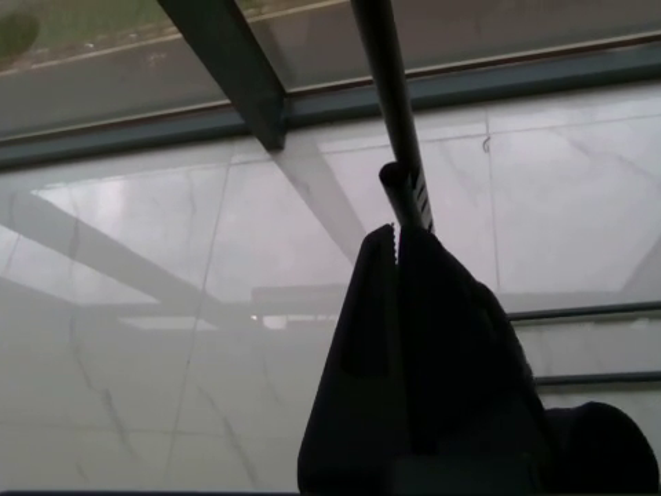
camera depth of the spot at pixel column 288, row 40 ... 1.02 meters
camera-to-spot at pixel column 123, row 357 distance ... 1.14 meters
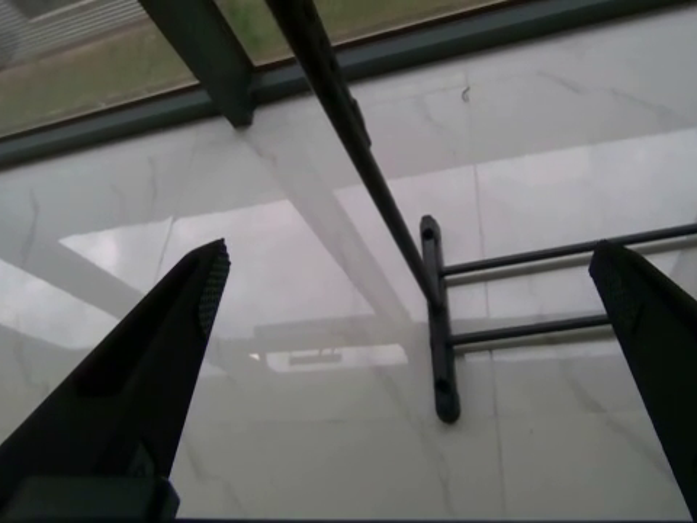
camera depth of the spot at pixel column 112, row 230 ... 1.17 meters
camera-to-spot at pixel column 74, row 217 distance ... 1.24 meters
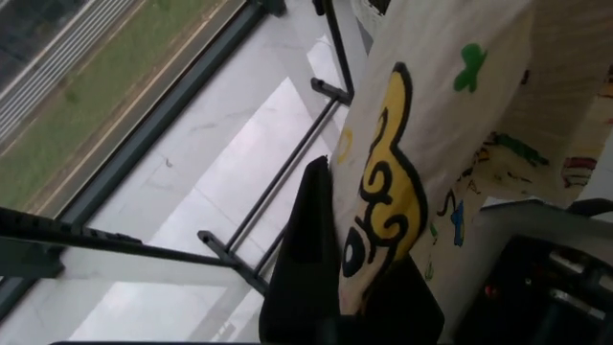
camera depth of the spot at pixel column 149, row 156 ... 1.28 meters
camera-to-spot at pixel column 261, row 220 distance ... 1.10 meters
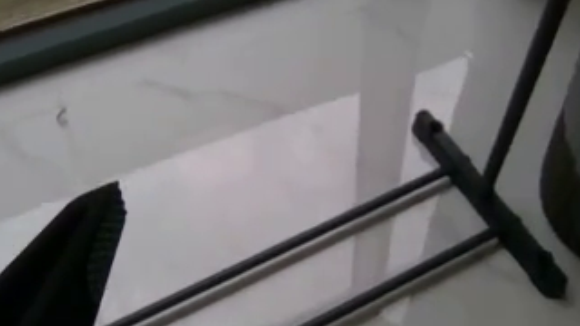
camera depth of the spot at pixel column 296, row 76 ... 1.07 meters
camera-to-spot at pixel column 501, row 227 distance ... 0.87 meters
